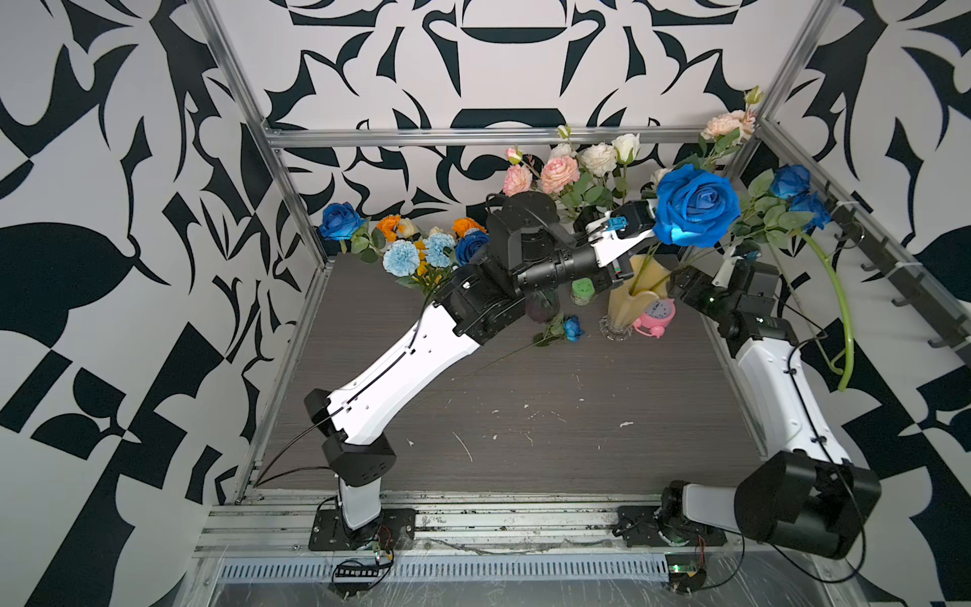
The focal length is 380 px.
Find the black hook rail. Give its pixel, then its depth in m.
(925, 289), 0.566 m
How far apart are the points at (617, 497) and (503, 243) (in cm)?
68.8
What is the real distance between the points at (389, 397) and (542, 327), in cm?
69.1
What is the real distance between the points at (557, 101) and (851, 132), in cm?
57.3
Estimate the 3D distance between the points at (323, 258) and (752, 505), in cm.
121.9
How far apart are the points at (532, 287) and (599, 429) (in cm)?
57.4
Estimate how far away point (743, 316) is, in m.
0.572
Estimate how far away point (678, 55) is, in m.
0.835
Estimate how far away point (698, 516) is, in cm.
61.3
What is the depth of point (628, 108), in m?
0.922
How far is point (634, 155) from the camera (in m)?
0.814
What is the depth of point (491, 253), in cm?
43.4
